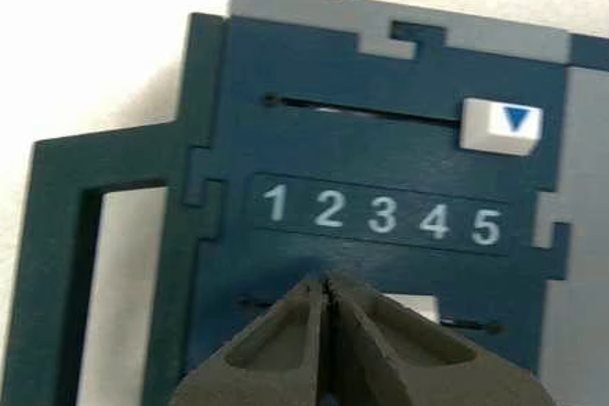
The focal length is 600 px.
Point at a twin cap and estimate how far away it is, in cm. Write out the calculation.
Location: (500, 124)
Edge pixels: (461, 122), (540, 133)
Size in the image = sqrt((540 - 461)^2 + (133 - 122)^2) = 80 px
True size ≈ 2.0 cm
Distance = focal length * true size / size in the image = 600 * 2.0 / 80 = 15.0 cm
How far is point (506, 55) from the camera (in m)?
0.170
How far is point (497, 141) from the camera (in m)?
0.158
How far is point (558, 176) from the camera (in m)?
0.171
